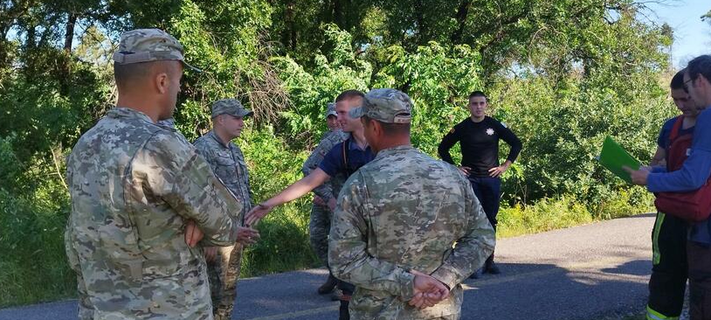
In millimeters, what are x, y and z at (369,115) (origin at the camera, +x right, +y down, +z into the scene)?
(64, -204, 2909)

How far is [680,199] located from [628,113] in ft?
31.1

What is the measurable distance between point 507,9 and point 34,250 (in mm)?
13434

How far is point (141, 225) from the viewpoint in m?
2.50

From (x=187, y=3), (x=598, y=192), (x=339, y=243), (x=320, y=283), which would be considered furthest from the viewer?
(x=187, y=3)

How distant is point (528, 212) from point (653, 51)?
30.4 ft

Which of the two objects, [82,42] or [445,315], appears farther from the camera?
[82,42]

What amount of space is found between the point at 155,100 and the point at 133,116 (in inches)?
4.7

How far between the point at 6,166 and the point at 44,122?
2.19 metres

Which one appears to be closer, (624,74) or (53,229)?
(53,229)

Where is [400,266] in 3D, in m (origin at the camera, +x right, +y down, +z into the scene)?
(0.20, 0.48, 2.83)

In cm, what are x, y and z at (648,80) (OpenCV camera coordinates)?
(775, -209, 1633)

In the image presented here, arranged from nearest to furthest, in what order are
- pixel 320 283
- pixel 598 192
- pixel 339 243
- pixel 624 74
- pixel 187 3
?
pixel 339 243 < pixel 320 283 < pixel 598 192 < pixel 187 3 < pixel 624 74

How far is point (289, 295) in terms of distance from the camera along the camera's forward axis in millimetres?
6598

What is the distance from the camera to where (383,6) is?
18.9 meters

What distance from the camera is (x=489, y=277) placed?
712 centimetres

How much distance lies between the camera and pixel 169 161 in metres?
2.48

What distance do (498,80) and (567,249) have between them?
32.1 feet

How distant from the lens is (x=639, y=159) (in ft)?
39.1

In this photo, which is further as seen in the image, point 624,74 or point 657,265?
point 624,74

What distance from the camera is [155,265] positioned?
8.36ft

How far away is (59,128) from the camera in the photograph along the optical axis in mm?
11295

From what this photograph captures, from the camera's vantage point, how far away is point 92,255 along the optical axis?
8.44ft
